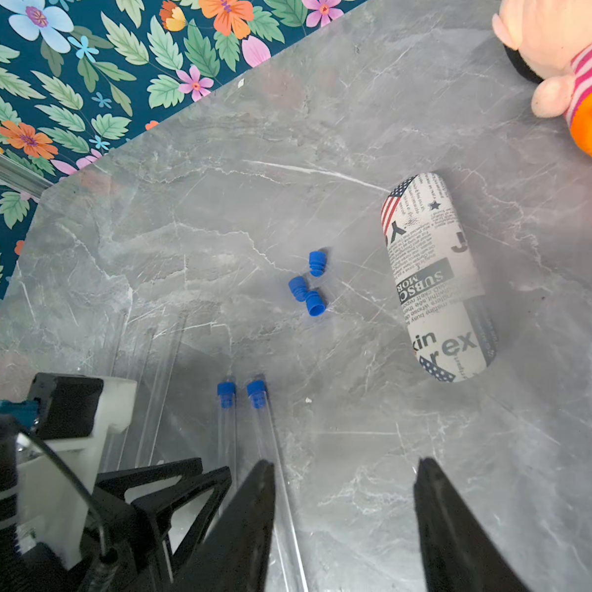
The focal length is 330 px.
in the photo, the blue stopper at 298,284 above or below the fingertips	above
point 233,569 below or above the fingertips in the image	below
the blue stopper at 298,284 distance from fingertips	22.9 centimetres
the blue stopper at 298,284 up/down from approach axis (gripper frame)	5.0 centimetres down
